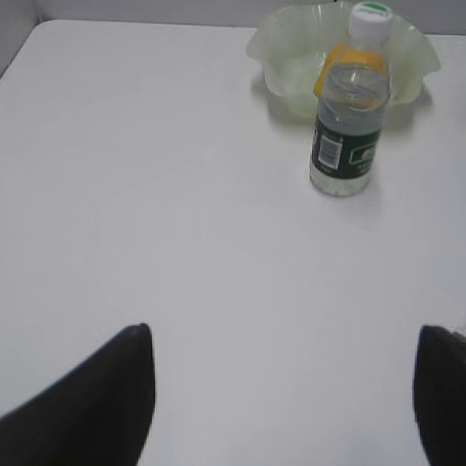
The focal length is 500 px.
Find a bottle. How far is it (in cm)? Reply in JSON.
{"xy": [354, 84], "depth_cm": 39.6}
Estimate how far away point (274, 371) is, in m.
0.361
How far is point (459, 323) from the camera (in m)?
0.389
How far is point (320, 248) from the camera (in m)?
0.436
